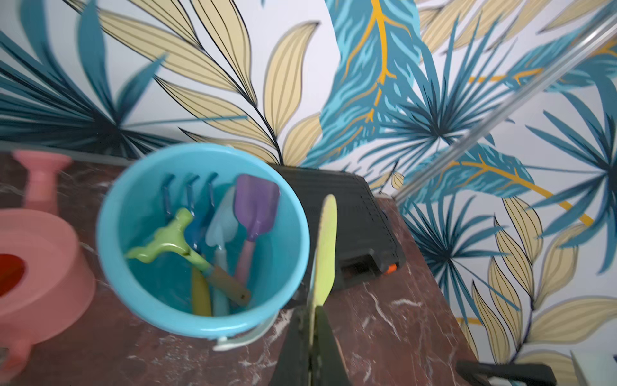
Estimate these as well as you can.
The estimated depth of the surface at (x=245, y=252) from the camera is 14 inches.
The depth offset of the surface at (x=435, y=251) relative to the surface at (x=197, y=344) is 18 inches.
A straight line from the surface at (x=435, y=251) to the surface at (x=114, y=348) would be 34 inches long.
Seen from the camera, the surface at (x=403, y=77) lies at a depth of 19 inches.
Between the surface at (x=114, y=348) and the surface at (x=388, y=182), the lens is nearest to the surface at (x=114, y=348).
The distance from the camera to the surface at (x=78, y=256) is 9 inches.
